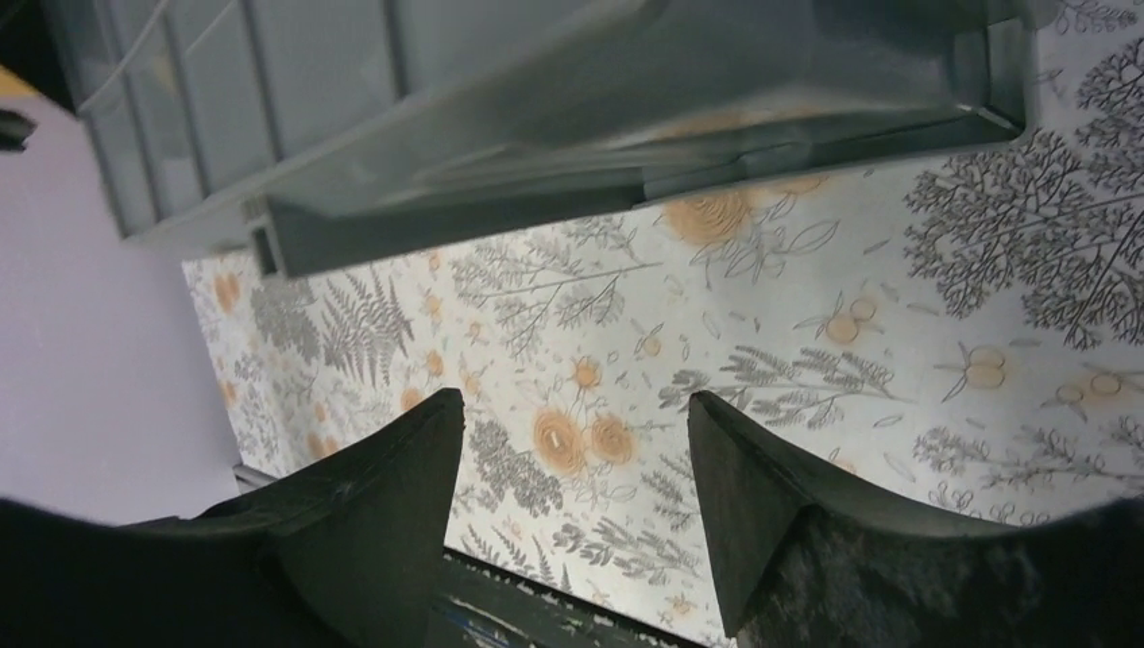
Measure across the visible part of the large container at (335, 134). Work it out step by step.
Actual span: about 31.9 cm
Opposite edges: (92, 138), (1013, 138)
Span in the image = 1013 - 92 = 921 px
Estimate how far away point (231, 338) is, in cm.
67.4
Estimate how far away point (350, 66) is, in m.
0.107
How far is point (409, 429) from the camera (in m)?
0.111
